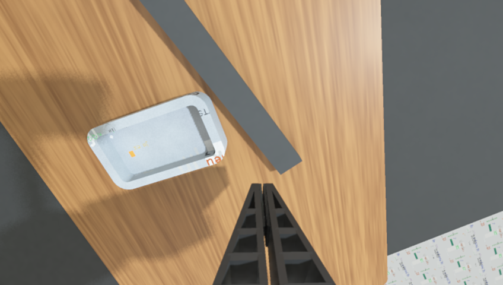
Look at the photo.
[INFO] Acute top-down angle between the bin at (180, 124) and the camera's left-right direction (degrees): 18
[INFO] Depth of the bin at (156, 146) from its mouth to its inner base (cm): 1.1
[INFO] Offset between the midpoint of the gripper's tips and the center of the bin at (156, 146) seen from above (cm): 7.4
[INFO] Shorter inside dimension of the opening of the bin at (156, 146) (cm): 3.7
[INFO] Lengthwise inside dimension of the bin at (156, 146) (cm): 7.3
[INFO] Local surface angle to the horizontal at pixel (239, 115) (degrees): 0
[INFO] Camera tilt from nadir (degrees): 21
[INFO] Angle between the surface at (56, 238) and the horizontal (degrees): 0
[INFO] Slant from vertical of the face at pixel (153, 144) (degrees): 90
